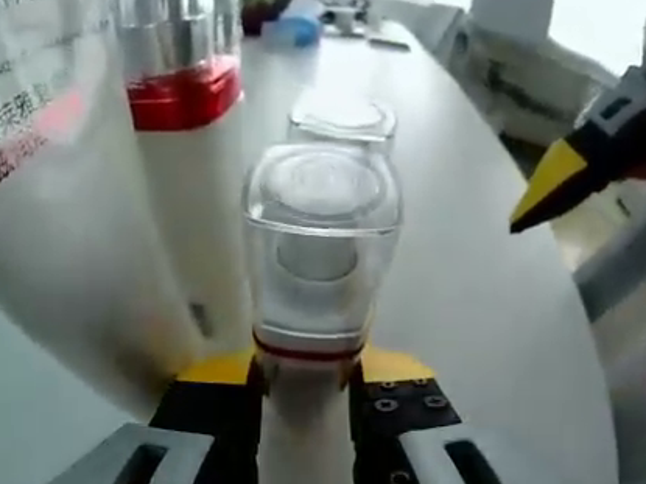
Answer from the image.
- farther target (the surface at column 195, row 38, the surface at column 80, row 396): the surface at column 80, row 396
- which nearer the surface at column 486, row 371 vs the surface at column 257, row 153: the surface at column 486, row 371
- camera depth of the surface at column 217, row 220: 96 mm
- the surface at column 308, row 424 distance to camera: 134 mm
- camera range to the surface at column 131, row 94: 66 mm
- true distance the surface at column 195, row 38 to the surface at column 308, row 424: 153 mm
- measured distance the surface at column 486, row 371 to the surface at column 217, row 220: 159 mm
